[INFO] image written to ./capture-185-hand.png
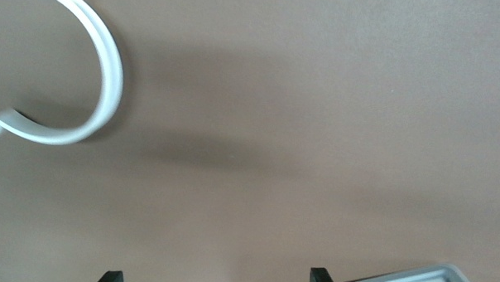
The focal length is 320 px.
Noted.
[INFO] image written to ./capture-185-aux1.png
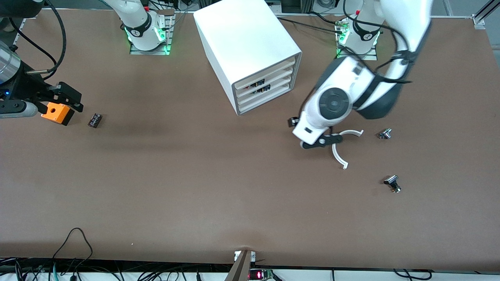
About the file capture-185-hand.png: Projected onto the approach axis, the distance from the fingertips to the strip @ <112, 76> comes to 16.5 cm.
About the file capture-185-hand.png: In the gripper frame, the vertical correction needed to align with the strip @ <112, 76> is 12.6 cm up.
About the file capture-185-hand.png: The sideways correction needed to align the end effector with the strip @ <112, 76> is 11.5 cm left.
